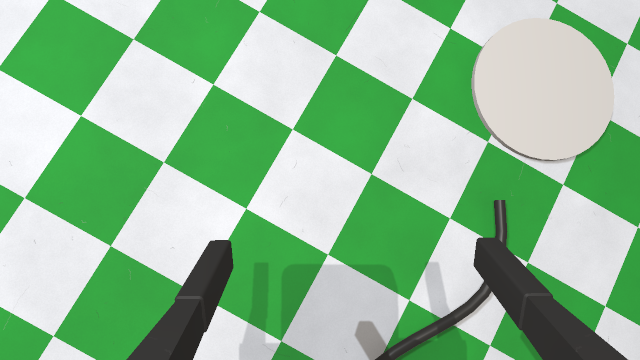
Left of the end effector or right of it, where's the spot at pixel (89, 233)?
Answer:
Left
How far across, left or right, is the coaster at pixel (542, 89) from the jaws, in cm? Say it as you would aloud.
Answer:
Right by fourteen centimetres
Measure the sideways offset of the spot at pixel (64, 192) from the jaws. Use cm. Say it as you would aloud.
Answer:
Left by seventeen centimetres
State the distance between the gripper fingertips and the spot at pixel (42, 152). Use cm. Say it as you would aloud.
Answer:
Twenty-one centimetres
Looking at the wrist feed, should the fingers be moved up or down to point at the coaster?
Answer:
Up
